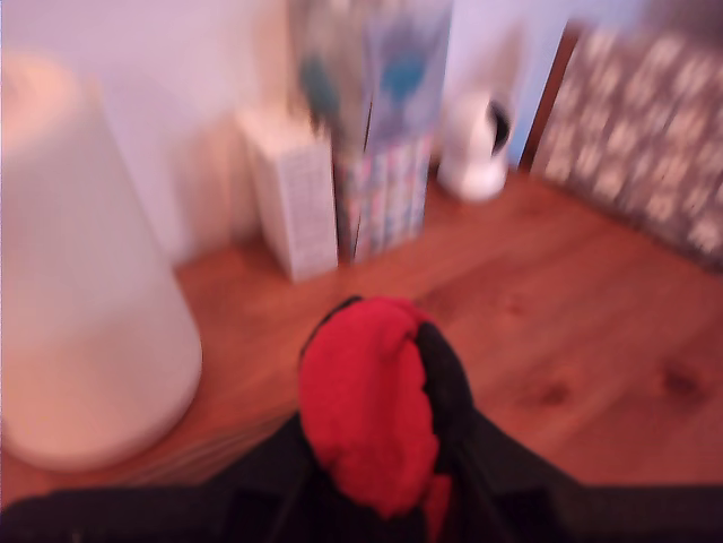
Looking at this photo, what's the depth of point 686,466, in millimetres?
374
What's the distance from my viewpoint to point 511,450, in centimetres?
8.8
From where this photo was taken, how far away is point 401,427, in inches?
3.3
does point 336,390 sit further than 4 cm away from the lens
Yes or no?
Yes.
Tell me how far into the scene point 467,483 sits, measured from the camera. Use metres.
0.084
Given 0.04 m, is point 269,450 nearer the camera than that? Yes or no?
No.
